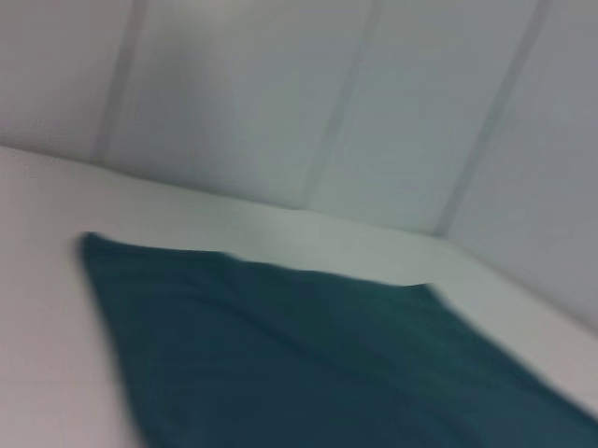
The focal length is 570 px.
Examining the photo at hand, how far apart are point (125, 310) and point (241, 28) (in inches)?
23.51

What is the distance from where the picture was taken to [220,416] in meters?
0.413

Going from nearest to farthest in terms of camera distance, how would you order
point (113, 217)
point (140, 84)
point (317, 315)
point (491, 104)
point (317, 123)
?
1. point (317, 315)
2. point (113, 217)
3. point (140, 84)
4. point (317, 123)
5. point (491, 104)

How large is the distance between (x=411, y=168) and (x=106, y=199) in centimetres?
68.0

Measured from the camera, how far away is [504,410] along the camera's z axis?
0.587 metres

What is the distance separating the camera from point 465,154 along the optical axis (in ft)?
4.227

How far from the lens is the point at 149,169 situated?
0.972 metres

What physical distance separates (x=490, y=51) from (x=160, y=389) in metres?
1.054

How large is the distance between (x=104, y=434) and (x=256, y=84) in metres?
0.746

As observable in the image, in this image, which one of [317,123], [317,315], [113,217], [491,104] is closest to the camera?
[317,315]

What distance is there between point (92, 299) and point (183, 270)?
0.136 metres

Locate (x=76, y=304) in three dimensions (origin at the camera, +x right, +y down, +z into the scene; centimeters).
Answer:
(-18.8, 6.7, 49.8)

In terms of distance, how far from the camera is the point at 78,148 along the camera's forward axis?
35.90 inches

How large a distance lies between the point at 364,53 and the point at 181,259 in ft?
1.983

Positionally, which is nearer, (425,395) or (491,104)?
(425,395)

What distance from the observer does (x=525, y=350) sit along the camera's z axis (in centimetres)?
79.5

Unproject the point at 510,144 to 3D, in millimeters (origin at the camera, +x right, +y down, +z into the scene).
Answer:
(462, -178, 1218)

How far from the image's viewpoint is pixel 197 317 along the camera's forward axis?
0.548 m

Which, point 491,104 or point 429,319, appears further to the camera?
point 491,104

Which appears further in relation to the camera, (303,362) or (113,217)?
(113,217)

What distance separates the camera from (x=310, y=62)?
1027 millimetres

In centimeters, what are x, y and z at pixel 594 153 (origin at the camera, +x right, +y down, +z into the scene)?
(55.8, -13.8, 106.3)

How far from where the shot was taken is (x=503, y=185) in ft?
4.002
